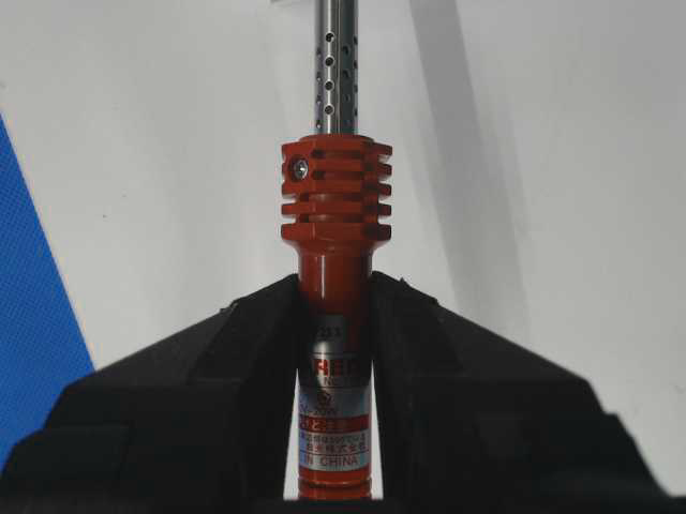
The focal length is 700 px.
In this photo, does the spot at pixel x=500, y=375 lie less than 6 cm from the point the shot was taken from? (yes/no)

No

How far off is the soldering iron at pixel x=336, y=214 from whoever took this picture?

Roughly 14.6 cm from the viewpoint.

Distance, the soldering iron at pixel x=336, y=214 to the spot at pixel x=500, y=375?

6.5 cm

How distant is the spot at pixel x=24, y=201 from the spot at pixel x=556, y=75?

Somewhere around 16.7 cm.

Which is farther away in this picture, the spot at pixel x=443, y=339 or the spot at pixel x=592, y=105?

That would be the spot at pixel x=592, y=105.

